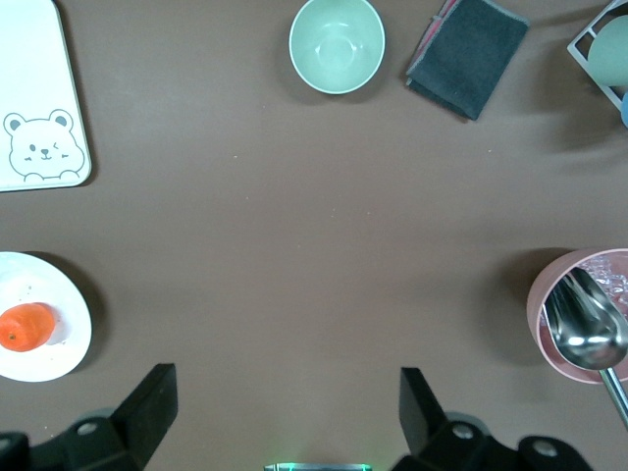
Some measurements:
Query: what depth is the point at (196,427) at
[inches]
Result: About 26.7 in from the camera.
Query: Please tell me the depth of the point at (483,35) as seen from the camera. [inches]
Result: 20.1 in or so.
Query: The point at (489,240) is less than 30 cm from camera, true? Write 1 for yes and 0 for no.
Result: 0
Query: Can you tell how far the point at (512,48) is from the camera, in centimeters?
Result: I'd estimate 51.5 cm.
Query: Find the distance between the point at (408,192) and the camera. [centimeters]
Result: It's roughly 57.2 cm from the lens.
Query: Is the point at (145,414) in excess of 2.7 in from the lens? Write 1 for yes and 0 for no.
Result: 1
